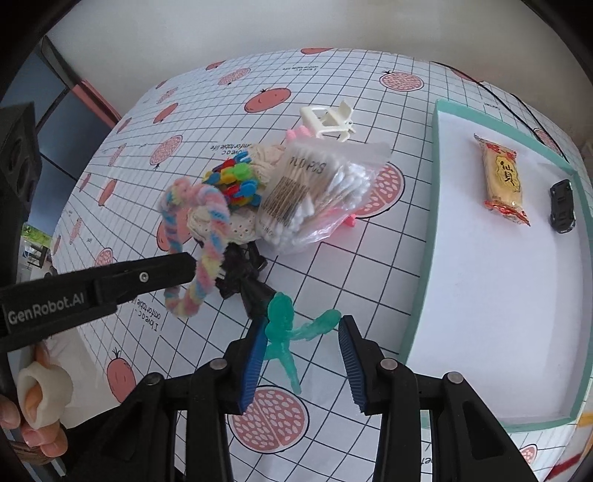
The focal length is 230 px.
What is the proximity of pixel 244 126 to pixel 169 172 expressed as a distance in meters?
0.12

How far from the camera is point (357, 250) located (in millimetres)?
172

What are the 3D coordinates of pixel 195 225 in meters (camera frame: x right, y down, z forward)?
(-0.085, -0.030, 0.170)

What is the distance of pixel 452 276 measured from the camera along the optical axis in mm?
145

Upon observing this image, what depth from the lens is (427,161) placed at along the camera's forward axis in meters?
0.18

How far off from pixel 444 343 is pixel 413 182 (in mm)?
137

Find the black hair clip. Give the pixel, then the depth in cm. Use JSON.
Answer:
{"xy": [241, 274], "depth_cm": 16.1}

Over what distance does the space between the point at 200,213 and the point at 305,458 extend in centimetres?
21.7

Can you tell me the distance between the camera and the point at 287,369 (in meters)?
0.13

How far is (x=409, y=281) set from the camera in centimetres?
15.6

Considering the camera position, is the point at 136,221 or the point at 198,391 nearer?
the point at 198,391

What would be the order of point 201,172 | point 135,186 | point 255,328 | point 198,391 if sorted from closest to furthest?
point 198,391
point 255,328
point 201,172
point 135,186

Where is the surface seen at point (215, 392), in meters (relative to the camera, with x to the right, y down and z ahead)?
(-0.028, 0.043, 0.063)

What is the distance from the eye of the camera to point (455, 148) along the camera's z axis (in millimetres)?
173

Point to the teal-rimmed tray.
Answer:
(434, 208)

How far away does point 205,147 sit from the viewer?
0.26m

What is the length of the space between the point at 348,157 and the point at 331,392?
154mm

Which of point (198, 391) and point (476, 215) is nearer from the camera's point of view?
point (198, 391)

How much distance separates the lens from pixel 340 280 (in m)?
0.17

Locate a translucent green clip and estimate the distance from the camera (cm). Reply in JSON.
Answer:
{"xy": [285, 330], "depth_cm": 11.9}
